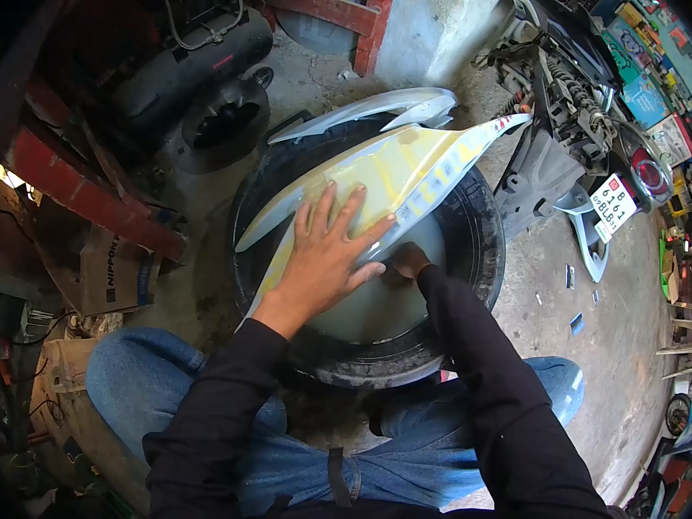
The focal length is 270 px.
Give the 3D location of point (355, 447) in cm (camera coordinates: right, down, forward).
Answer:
(2.2, 47.6, 55.1)

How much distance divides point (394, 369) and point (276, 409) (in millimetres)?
257

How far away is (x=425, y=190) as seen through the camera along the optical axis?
0.341 metres

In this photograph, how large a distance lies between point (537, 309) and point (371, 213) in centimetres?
69.6

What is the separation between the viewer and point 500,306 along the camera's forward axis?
0.664 meters

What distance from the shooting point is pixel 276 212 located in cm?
35.7

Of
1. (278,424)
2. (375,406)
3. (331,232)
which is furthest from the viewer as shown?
(375,406)

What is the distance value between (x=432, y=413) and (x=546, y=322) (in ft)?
1.840

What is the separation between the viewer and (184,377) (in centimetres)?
25.8

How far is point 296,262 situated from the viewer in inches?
12.19

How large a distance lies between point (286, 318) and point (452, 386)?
14.60 inches

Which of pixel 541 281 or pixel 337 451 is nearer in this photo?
pixel 337 451

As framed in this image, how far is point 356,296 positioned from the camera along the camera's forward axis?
508 mm

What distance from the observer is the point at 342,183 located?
13.49 inches

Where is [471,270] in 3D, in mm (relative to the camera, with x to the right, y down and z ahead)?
(239, 20, 469)

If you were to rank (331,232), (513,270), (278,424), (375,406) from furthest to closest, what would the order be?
(513,270), (375,406), (278,424), (331,232)

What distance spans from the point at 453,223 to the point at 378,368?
0.323m

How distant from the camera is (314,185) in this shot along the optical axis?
348 millimetres

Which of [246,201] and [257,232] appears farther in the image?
[246,201]

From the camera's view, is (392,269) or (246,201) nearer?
(246,201)

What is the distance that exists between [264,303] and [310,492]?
28.7cm

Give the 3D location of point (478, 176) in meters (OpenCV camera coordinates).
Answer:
(0.244, -0.155, 0.433)

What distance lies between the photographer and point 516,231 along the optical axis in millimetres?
571
